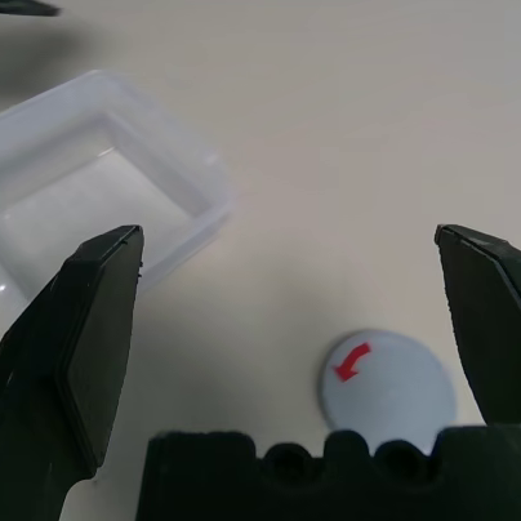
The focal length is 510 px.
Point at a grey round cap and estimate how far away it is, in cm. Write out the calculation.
Pixel: (386, 381)
Edge pixels: (317, 388), (454, 391)
Apparent span = √((454 − 317)² + (391 − 388)²) = 137 px
Physical span ≈ 5.0 cm
Depth = focal length × physical span ÷ apparent span = 510 × 5.0 ÷ 137 = 18.6 cm
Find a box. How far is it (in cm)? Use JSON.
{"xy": [83, 181], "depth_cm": 27.9}
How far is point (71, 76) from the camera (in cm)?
34.0
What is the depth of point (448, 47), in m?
0.349
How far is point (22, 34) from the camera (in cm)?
38.2
